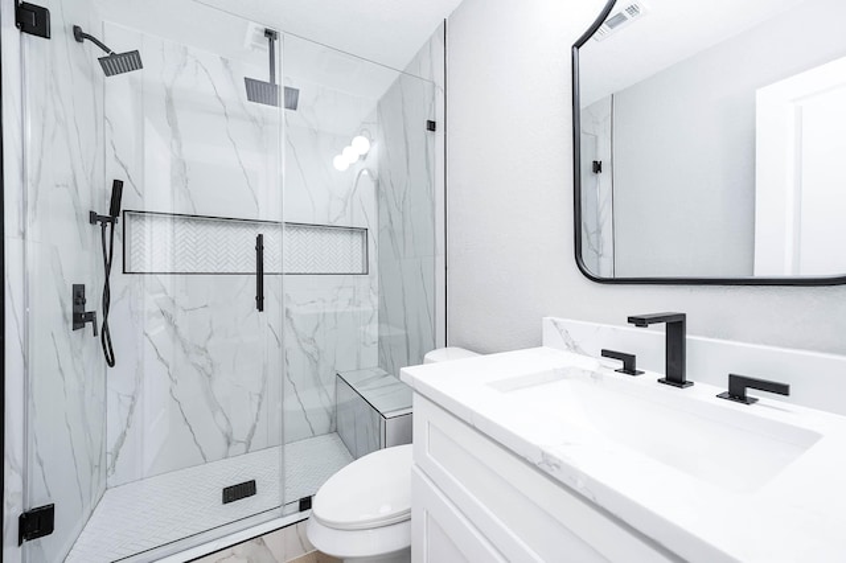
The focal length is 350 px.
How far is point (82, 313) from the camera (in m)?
1.42
